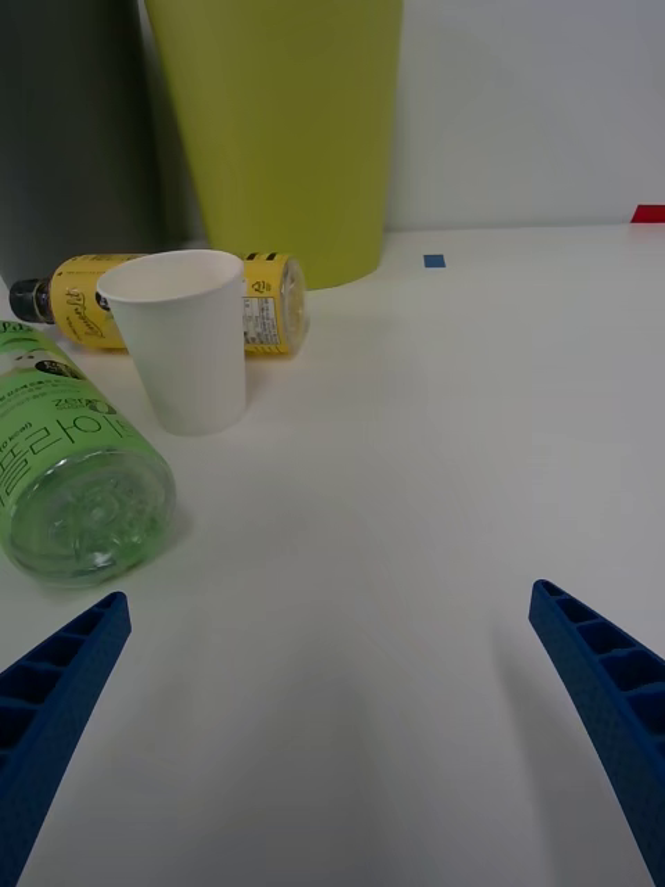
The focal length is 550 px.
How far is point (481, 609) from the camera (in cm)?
20.0
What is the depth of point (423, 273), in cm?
48.5
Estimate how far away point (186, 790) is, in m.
0.15
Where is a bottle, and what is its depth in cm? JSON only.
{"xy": [72, 485], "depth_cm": 18.8}
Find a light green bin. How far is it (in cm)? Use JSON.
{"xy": [297, 128], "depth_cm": 38.7}
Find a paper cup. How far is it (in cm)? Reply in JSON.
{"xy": [183, 327], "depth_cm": 25.1}
